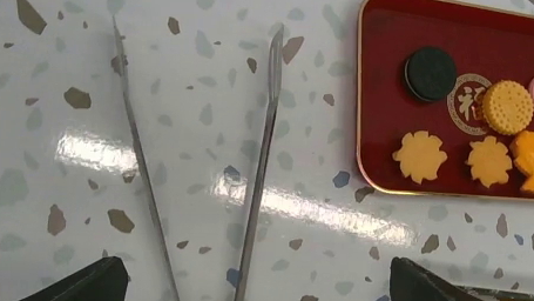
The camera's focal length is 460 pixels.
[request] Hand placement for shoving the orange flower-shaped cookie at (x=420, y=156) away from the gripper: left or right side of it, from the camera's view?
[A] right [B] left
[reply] B
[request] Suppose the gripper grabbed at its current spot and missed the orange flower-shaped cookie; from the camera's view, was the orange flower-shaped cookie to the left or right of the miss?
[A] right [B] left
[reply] A
